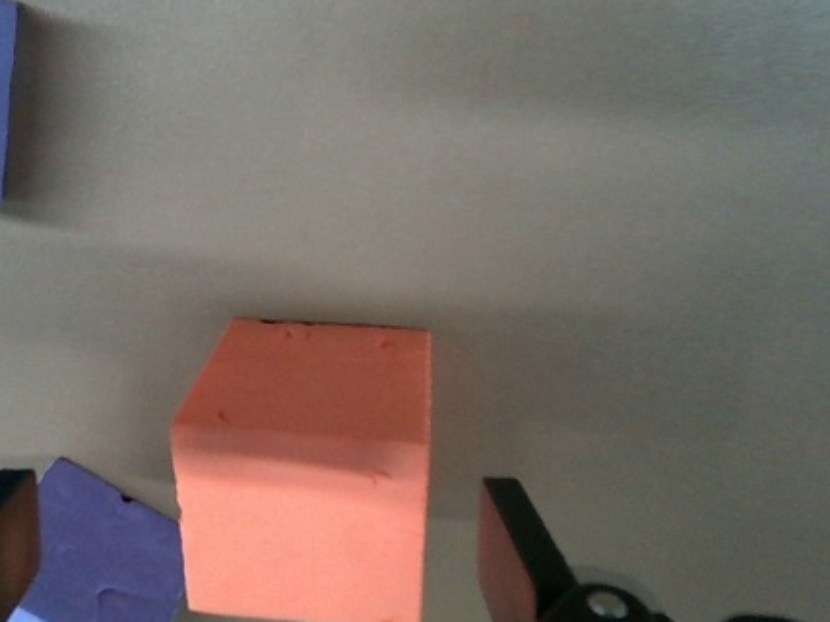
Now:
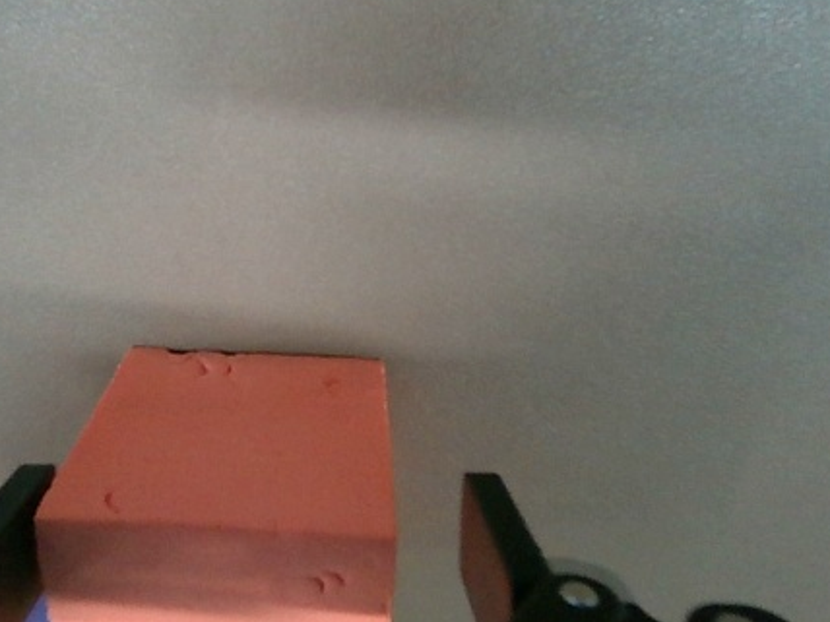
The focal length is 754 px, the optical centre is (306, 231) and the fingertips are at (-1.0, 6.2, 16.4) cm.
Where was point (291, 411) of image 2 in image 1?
[355, 363]
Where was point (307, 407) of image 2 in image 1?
[367, 361]
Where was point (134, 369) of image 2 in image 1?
[236, 333]
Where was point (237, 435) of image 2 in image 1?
[314, 378]
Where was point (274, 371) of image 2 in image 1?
[343, 336]
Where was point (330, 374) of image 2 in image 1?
[387, 339]
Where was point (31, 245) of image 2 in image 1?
[161, 237]
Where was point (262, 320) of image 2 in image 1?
[335, 297]
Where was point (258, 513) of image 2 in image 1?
[328, 426]
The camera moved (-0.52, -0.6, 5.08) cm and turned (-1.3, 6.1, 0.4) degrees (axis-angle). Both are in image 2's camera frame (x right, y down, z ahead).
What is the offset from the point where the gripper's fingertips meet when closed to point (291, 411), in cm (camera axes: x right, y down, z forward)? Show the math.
Match in image 1: (355, 363)
Lens distortion: small
With the camera's turn undone = (355, 363) rotated by (1.3, -6.1, -0.4) degrees = (275, 345)
Parallax in y = 345 - 411 = -66 px
Pixels from centre = 345 - 231 = 114 px
Depth = (focal length × move down - pixels from centre × move ahead) / parallax = (754 × (-0.6) - 114 × 5.08) / (-66) = (-452.4 - 579.12) / (-66) = -1031.52 / (-66) = 15.6 cm
Right of the camera = (x - centre x) × depth / focal length = (291 - 306) × 15.6 / 754 = -0.3 cm
Down from the camera = (y - centre y) × depth / focal length = (411 - 231) × 15.6 / 754 = 3.7 cm
From the fingertips = (right, down, depth) - fingertips = (-0.3, 3.7, 15.6) - (-1.0, 6.2, 16.4) = (0.7, -2.5, -0.8) cm
Would the fingertips close on that exact spot? no
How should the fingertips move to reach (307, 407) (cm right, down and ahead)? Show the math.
Match in image 1: (367, 361)
Lens distortion: small
With the camera's turn undone = (367, 361) rotated by (1.3, -6.1, -0.4) degrees = (287, 343)
Parallax in y = 343 - 407 = -64 px
Pixels from centre = 343 - 231 = 112 px
Depth = (focal length × move down - pixels from centre × move ahead) / parallax = (754 × (-0.6) - 112 × 5.08) / (-64) = (-452.4 - 568.96) / (-64) = -1021.36 / (-64) = 16.0 cm
Right of the camera = (x - centre x) × depth / focal length = (307 - 306) × 16.0 / 754 = 0.0 cm
Down from the camera = (y - centre y) × depth / focal length = (407 - 231) × 16.0 / 754 = 3.7 cm
From the fingertips = (right, down, depth) - fingertips = (0.0, 3.7, 16.0) - (-1.0, 6.2, 16.4) = (1.0, -2.5, -0.4) cm
Would the fingertips close on that exact spot? no
